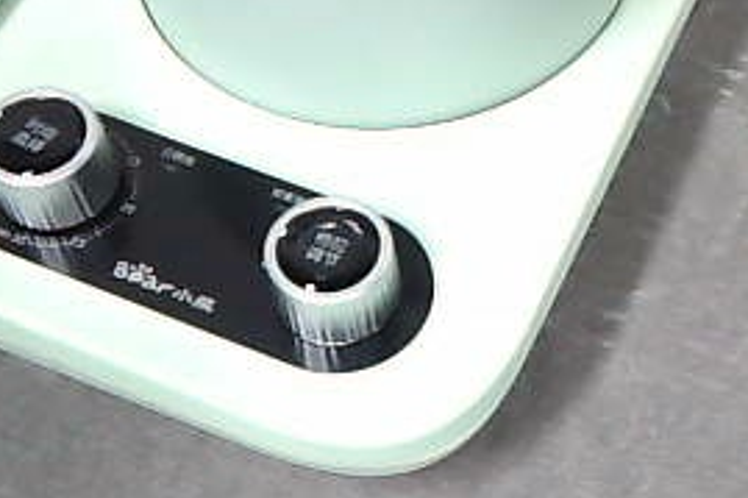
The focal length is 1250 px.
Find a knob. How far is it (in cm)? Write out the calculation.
Location: (329, 249)
Endpoints: (307, 200), (362, 337)
Size in pixels = sqrt((362 - 307)**2 + (337 - 200)**2) = 148 px
Physical size ~ 3.8 cm
Distance from the camera = focal length * physical size / size in pixels = 1250 * 3.8 / 148 = 32.1 cm
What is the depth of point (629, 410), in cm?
37.3
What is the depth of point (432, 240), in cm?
33.6
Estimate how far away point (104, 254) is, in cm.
33.4
